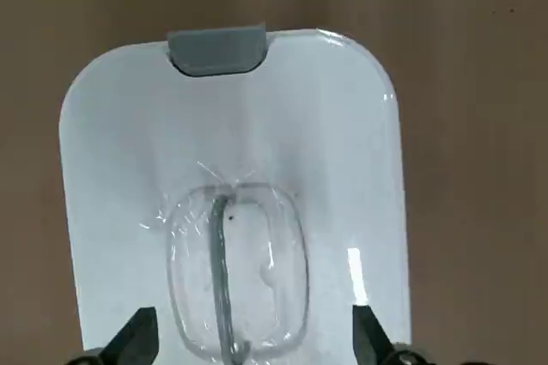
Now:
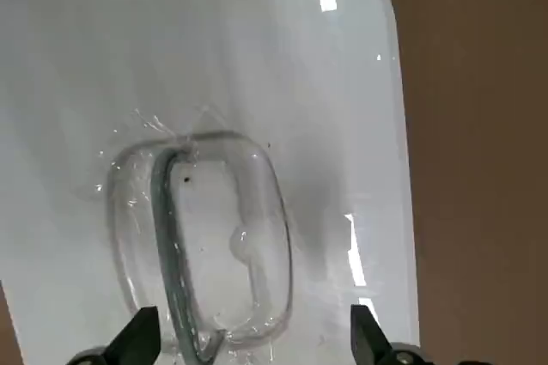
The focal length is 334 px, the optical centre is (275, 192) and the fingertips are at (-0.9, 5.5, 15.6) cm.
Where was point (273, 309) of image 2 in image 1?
[291, 326]
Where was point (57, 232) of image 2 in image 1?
[125, 253]
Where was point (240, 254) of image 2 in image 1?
[267, 280]
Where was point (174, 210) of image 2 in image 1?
[224, 242]
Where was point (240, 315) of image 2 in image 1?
[264, 330]
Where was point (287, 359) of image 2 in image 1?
out of view
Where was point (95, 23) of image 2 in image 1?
[172, 99]
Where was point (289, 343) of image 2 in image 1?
[303, 356]
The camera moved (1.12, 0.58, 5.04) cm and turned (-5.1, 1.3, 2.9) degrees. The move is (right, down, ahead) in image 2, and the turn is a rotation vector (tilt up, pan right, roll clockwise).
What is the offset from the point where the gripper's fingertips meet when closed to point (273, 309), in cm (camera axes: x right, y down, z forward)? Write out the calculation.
Match in image 1: (291, 326)
Lens distortion: small
With the camera's turn undone = (291, 326) rotated by (5.1, -1.3, -2.9) degrees = (289, 292)
Disparity in y = 292 − 309 = -17 px
Pixels from centre = 292 − 192 = 100 px
Depth = (focal length × move down − pixels from centre × move ahead) / disparity = (334 × 0.58 − 100 × 5.04) / (-17) = (193.72 − 504) / (-17) = -310.28 / (-17) = 18.3 cm
Right of the camera = (x − centre x) × depth / focal length = (273 − 275) × 18.3 / 334 = -0.1 cm
Down from the camera = (y − centre y) × depth / focal length = (309 − 192) × 18.3 / 334 = 6.4 cm
From the fingertips = (right, down, depth) − fingertips = (-0.1, 6.4, 18.3) − (-0.9, 5.5, 15.6) = (0.8, 0.9, 2.7) cm
Between the fingers? no
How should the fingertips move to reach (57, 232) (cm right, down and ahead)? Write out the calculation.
Match in image 1: (125, 253)
Lens distortion: small
With the camera's turn undone = (125, 253) rotated by (5.1, -1.3, -2.9) degrees = (120, 231)
Disparity in x = 120 − 57 = 63 px
Pixels from centre = 120 − 275 = -155 px
Depth = (focal length × move right − pixels from centre × move ahead) / disparity = (334 × 1.12 − (-155) × 5.04) / 63 = (374.08 − (-781.2)) / 63 = 1155.28 / 63 = 18.3 cm
Right of the camera ≈ -12.1 cm
Down from the camera ≈ 2.2 cm
From the fingertips = (right, down, depth) − fingertips = (-12.1, 2.2, 18.3) − (-0.9, 5.5, 15.6) = (-11.2, -3.3, 2.7) cm
Between the fingers? no
